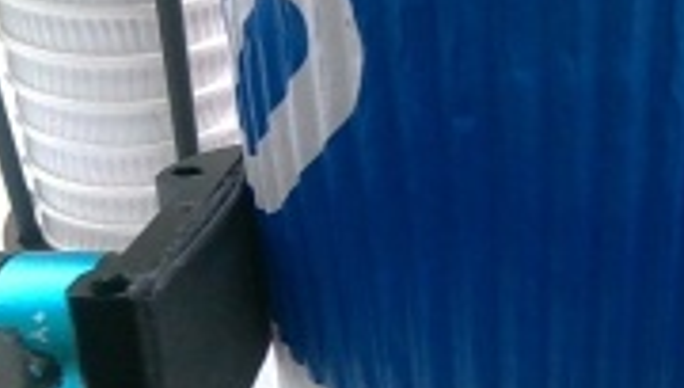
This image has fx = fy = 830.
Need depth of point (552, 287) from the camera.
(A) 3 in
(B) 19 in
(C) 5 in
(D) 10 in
(A) 3 in
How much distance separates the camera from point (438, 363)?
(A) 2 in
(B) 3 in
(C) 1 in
(B) 3 in
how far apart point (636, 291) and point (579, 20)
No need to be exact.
1 in
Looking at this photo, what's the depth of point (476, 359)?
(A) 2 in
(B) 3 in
(B) 3 in
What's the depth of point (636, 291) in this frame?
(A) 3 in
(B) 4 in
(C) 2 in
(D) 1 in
(A) 3 in
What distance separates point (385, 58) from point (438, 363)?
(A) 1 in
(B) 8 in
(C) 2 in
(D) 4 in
(A) 1 in
